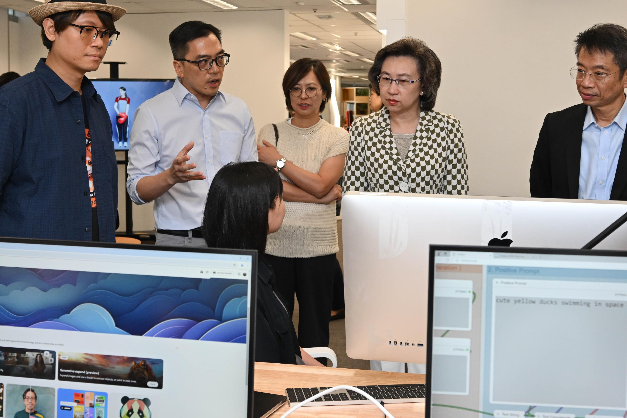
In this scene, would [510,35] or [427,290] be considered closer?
[427,290]

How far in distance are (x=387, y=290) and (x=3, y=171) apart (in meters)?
1.35

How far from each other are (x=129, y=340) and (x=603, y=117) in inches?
89.2

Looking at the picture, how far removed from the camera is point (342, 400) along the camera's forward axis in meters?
1.57

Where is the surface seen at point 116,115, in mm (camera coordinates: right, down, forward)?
(-2276, -1080, 7614)

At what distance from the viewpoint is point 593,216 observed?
4.24 feet

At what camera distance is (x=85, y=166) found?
7.46ft

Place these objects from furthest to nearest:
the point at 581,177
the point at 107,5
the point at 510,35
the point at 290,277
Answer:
the point at 510,35 > the point at 290,277 > the point at 581,177 > the point at 107,5

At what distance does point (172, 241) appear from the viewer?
282 centimetres

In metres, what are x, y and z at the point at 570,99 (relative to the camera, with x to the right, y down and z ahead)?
(1.93, -0.82, 4.99)

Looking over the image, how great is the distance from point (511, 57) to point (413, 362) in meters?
4.06

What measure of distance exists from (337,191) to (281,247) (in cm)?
41

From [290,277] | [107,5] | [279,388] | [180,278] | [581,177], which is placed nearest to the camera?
[180,278]

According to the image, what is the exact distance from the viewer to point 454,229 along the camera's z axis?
1349 millimetres

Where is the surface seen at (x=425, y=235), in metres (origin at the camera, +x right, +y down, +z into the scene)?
(0.23, 0.05, 1.36)

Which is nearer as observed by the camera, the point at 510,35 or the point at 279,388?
the point at 279,388

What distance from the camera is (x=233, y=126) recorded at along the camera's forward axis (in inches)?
119

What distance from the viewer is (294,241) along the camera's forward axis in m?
3.30

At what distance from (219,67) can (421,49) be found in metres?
0.89

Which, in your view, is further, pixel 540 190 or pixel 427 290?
pixel 540 190

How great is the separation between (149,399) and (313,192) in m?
2.30

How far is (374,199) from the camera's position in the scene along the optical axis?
1.39 metres

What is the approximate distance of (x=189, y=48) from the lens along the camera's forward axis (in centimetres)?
284
